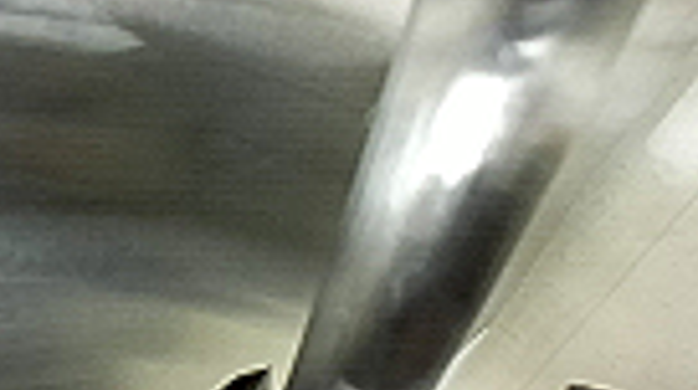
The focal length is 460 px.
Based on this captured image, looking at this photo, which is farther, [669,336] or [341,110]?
[669,336]

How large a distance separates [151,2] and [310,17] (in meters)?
0.058

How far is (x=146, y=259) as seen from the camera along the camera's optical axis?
0.741 feet

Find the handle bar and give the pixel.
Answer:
[459, 197]

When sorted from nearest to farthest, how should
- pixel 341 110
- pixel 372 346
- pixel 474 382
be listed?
pixel 372 346, pixel 341 110, pixel 474 382

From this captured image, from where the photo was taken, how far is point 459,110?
0.321ft

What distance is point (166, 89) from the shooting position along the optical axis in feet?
0.553

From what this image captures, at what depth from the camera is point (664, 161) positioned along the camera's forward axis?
73.5cm

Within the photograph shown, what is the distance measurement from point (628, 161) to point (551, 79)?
777 millimetres

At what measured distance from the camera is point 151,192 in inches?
7.81

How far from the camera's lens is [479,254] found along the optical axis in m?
0.113

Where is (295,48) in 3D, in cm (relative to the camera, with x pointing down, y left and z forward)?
(-5.8, 2.1, 18.3)

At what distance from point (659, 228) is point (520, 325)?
11.09 inches

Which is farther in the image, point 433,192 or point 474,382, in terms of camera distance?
point 474,382

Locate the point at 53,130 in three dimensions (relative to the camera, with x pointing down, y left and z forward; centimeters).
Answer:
(-2.2, 10.1, 15.7)

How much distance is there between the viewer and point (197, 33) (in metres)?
0.158

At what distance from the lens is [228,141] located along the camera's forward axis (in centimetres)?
20.1

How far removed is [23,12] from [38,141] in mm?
46
